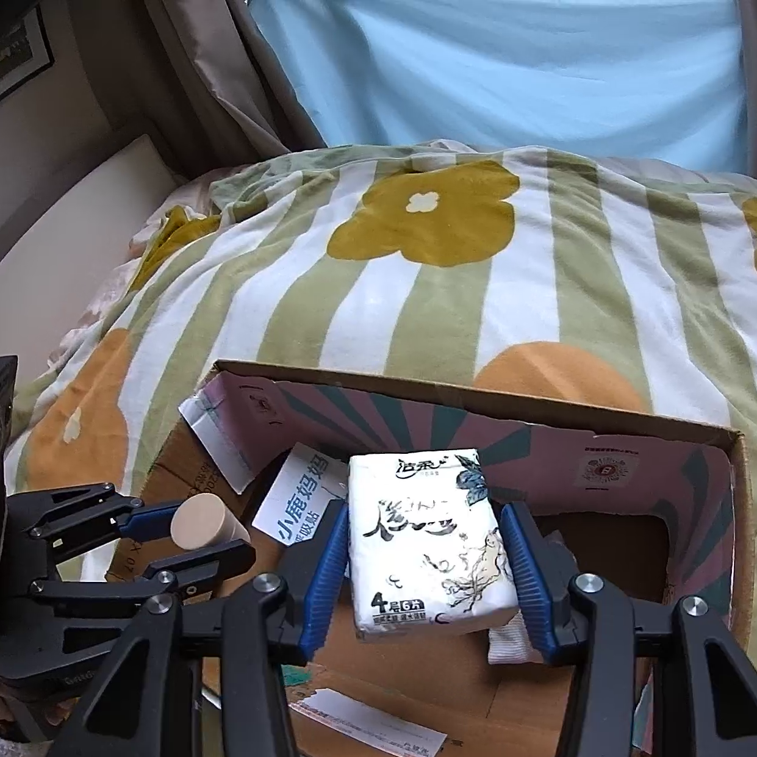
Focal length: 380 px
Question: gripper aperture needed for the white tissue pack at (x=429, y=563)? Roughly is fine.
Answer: 4 cm.

